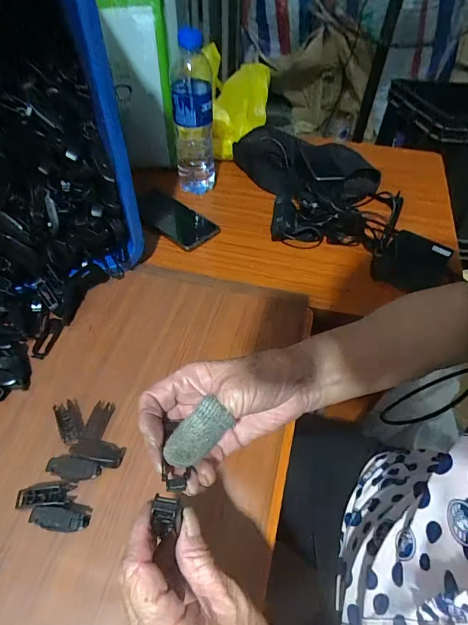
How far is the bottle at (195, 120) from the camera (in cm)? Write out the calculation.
Endpoints: (187, 26), (197, 194)
Physical size ~ 26.9 cm
Size in pixels = sqrt((197 - 187)**2 + (194 - 26)**2) = 168 px
Focal length ~ 370 px
Distance from the camera = focal length * physical size / size in pixels = 370 * 26.9 / 168 = 59.2 cm
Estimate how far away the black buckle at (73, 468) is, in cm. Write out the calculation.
Endpoints: (47, 462), (100, 474)
Physical size ~ 5.2 cm
Size in pixels = sqrt((100 - 47)**2 + (474 - 462)**2) = 54 px
Distance from the camera = focal length * physical size / size in pixels = 370 * 5.2 / 54 = 35.6 cm
